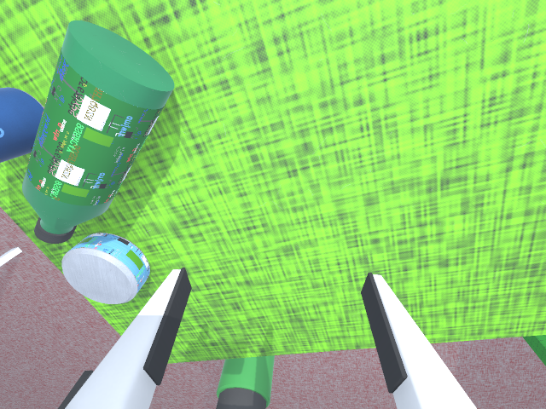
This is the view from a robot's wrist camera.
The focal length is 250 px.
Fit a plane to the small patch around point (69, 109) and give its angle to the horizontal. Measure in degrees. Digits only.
5
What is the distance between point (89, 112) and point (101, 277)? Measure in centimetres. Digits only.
19
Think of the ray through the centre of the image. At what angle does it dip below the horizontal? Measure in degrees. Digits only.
60
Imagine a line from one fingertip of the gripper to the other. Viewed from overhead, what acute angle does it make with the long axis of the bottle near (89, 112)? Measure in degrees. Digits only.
51
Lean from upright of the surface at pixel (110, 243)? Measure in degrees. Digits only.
0
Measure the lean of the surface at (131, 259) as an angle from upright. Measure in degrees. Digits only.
0
